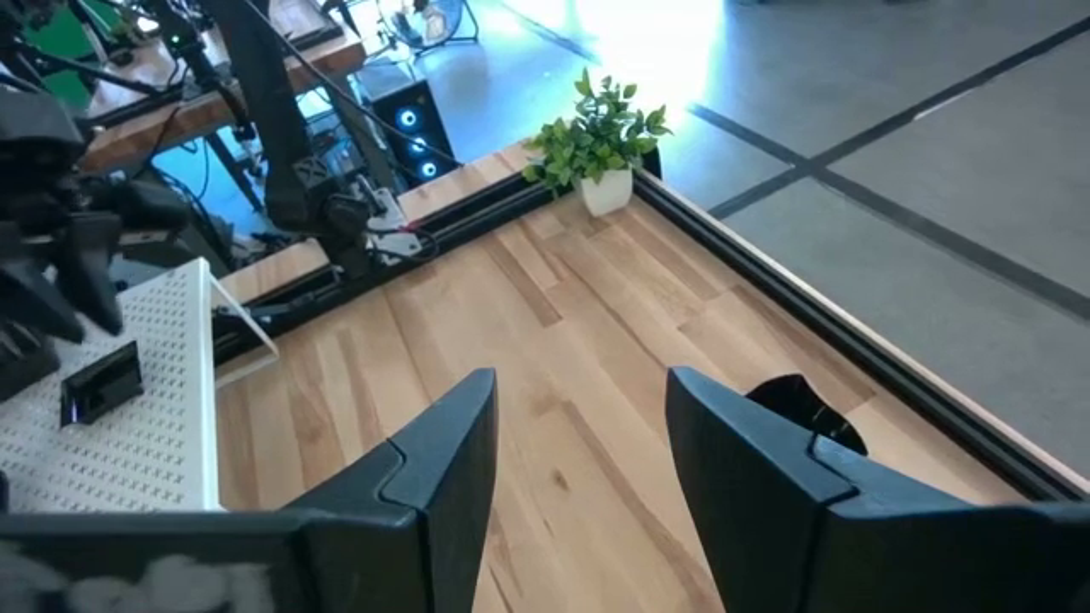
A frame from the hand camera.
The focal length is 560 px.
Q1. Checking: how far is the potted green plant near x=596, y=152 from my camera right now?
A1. It's 24.7 inches away.

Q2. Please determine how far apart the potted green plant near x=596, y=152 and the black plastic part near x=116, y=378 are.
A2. Around 19.8 inches.

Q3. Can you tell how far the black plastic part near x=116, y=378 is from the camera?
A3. Looks like 17.4 inches.

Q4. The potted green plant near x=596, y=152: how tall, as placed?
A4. It stands 5.7 inches high.

